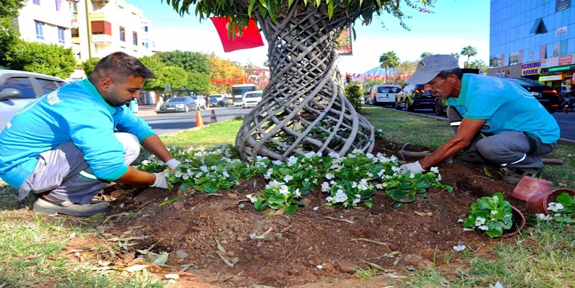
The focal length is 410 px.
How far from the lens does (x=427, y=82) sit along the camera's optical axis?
3.14 metres

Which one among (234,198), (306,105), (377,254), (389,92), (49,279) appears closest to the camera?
(49,279)

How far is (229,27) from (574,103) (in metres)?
19.7

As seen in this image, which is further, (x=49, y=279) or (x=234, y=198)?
(x=234, y=198)

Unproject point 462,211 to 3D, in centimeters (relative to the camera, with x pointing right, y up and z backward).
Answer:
(108, -41, -251)

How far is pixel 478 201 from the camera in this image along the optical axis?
7.48 feet

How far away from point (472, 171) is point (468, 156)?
1.84 ft

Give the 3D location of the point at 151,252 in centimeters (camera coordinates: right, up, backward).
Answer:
(-73, -59, -220)

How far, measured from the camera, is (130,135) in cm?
334

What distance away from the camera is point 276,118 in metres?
3.38

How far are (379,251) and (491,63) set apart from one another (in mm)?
62445

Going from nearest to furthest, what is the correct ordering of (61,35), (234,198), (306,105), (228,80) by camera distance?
(234,198) → (306,105) → (61,35) → (228,80)

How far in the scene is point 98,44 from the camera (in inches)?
1800

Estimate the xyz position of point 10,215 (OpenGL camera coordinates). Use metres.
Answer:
(-1.90, -0.49, -2.79)

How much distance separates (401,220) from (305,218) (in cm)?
57

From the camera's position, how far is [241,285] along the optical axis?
193 centimetres

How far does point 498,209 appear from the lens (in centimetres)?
221

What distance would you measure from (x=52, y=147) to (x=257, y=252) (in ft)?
5.68

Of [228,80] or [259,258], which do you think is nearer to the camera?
[259,258]

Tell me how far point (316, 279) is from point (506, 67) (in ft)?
191

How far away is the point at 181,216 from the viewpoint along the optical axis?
259cm

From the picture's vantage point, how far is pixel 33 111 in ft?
9.07
